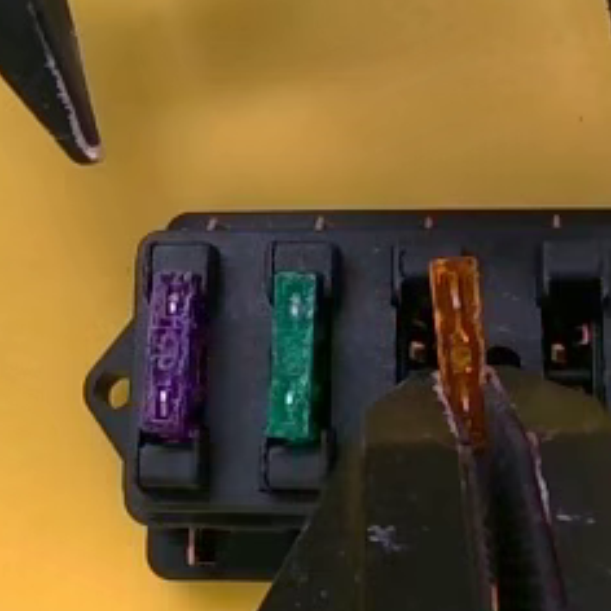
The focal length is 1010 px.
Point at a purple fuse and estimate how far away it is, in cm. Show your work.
Location: (172, 407)
Edges: (168, 441), (182, 273)
Apparent size = √((182 − 168)² + (441 − 273)²) = 169 px
Real size ≈ 2.0 cm
Depth = focal length × real size ÷ apparent size = 1010 × 2.0 ÷ 169 = 12.0 cm
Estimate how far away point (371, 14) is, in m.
0.160
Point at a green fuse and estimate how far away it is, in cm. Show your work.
Location: (291, 402)
Edges: (292, 440), (299, 272)
Apparent size = √((299 − 292)² + (440 − 272)²) = 168 px
Real size ≈ 1.9 cm
Depth = focal length × real size ÷ apparent size = 1010 × 1.9 ÷ 168 = 11.4 cm
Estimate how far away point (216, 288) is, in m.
0.123
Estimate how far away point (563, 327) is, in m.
0.120
